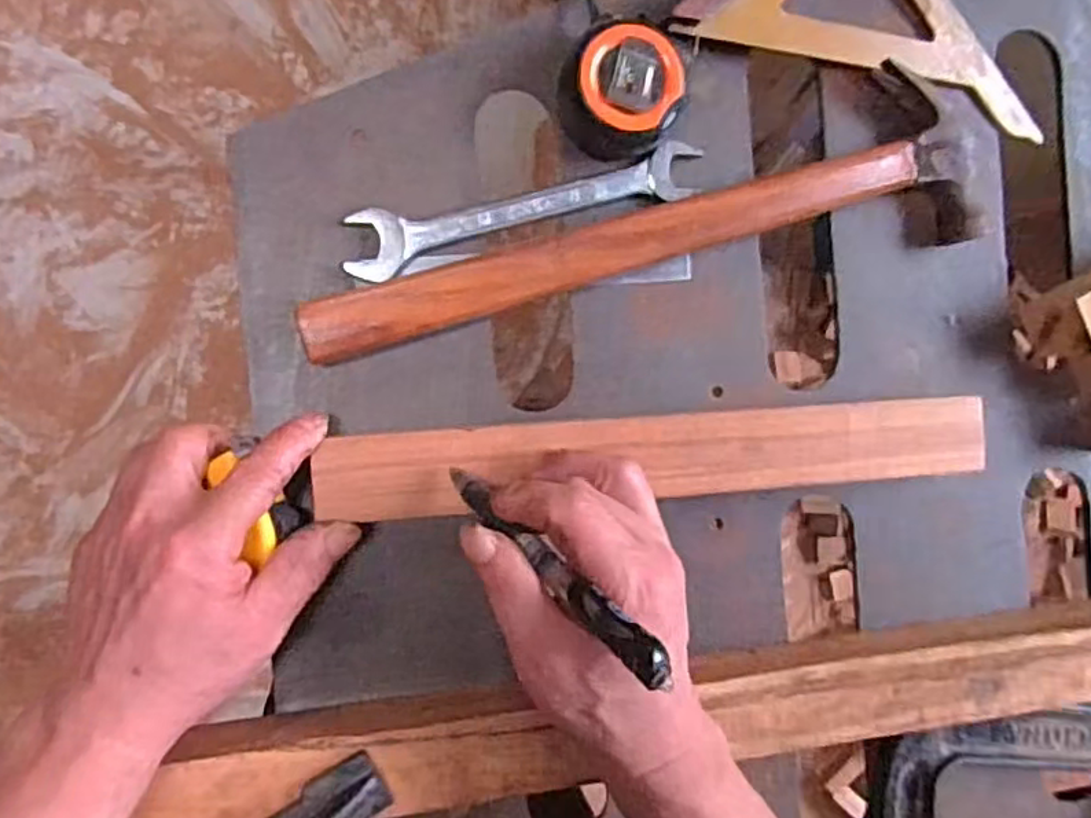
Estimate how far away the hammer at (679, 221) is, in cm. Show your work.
Edges: (296, 311), (967, 118)
True size across the view: about 35.7 cm
Size in pixels = sqrt((967 - 296)^2 + (311 - 118)^2) = 698 px
Focal length: about 800 px
Depth = focal length * true size / size in pixels = 800 * 35.7 / 698 = 40.9 cm
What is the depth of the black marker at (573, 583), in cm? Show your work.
Edges: (453, 484), (672, 683)
True size across the view: about 12.0 cm
Size in pixels = sqrt((672 - 453)^2 + (683 - 484)^2) = 296 px
Depth = focal length * true size / size in pixels = 800 * 12.0 / 296 = 32.4 cm
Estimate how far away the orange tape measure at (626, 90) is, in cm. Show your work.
Edges: (626, 19), (626, 159)
True size across the view: about 7.0 cm
Size in pixels = 159 - 19 = 140 px
Depth = focal length * true size / size in pixels = 800 * 7.0 / 140 = 40.0 cm
